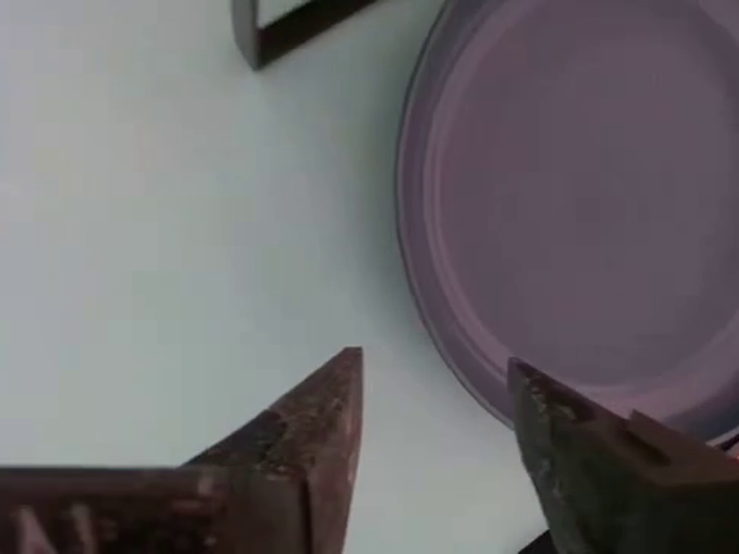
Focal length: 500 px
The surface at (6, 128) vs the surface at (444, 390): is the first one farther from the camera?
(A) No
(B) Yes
A
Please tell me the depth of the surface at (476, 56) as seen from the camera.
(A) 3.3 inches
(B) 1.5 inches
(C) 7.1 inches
C
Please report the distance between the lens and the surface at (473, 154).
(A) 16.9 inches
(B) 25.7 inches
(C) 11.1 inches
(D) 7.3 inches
D
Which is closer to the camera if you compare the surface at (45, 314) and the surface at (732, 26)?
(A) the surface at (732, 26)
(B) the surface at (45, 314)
B
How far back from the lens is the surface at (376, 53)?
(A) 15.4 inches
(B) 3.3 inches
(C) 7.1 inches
C
